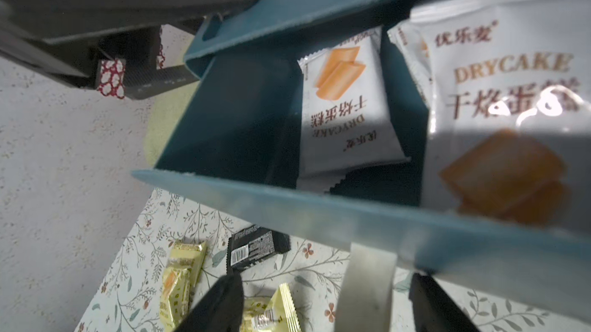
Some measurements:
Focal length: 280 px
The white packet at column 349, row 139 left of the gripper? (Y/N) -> N
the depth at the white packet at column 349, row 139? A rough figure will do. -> About 129 millimeters
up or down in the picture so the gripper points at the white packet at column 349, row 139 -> Up
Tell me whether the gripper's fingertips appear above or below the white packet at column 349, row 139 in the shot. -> Below
